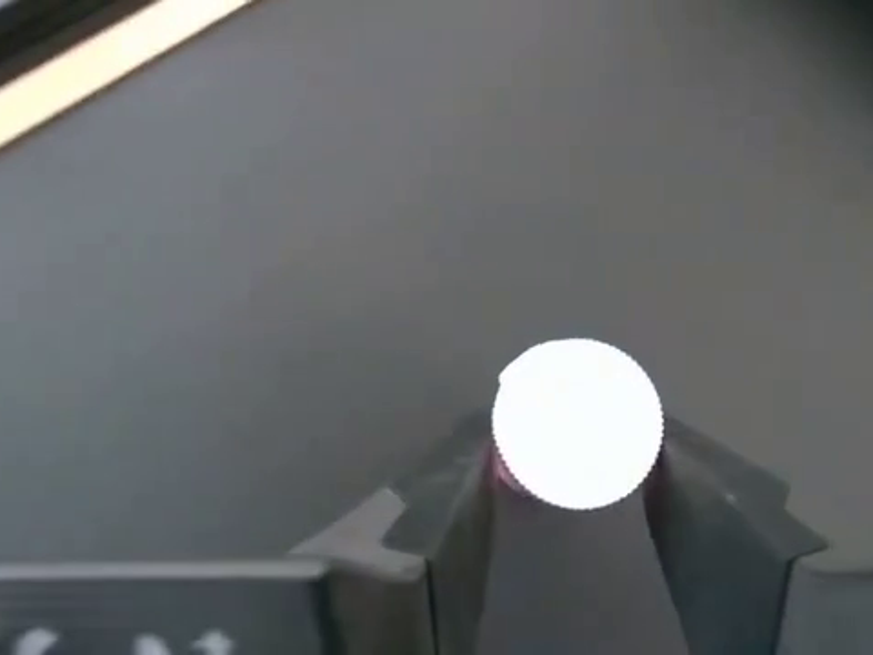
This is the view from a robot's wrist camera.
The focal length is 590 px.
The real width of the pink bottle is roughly 27 mm.
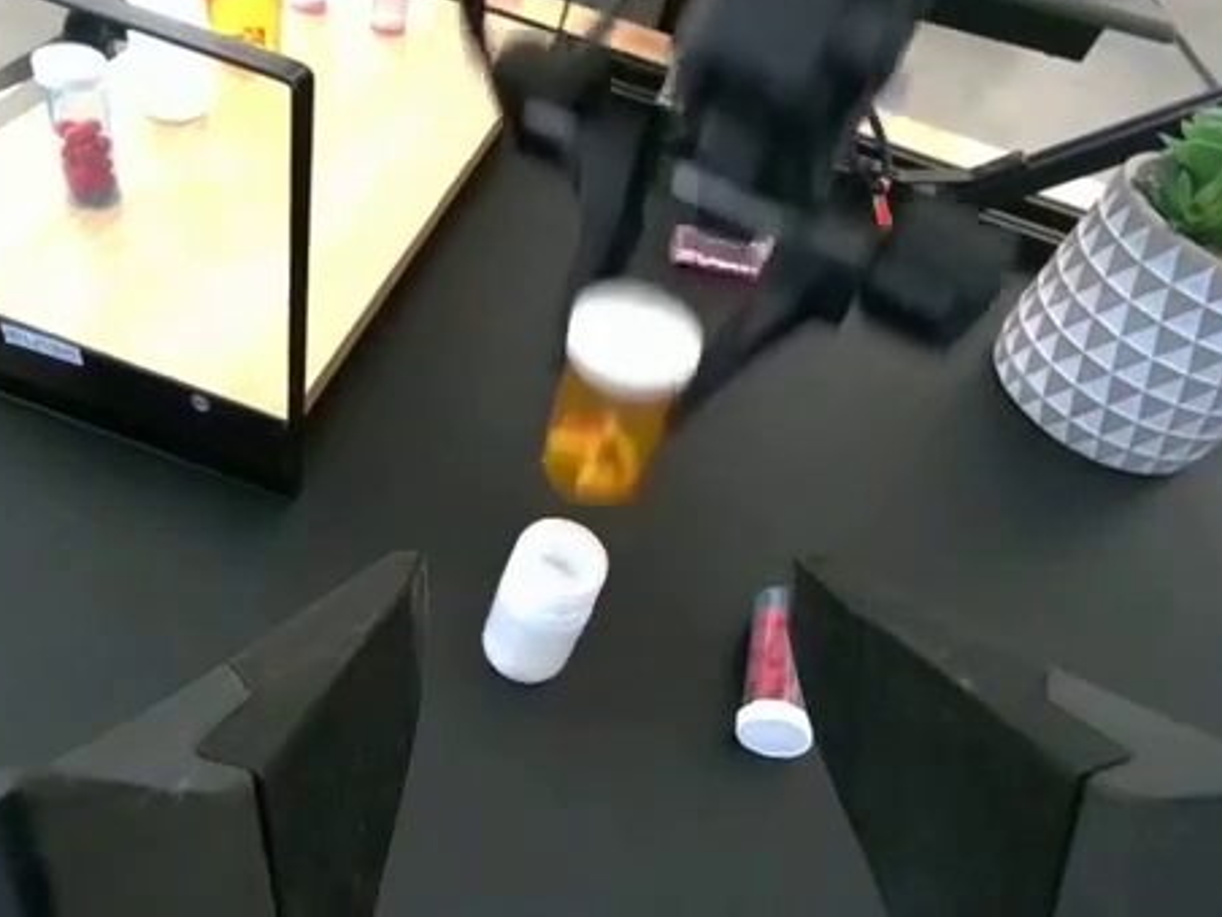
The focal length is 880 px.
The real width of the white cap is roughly 45 mm.
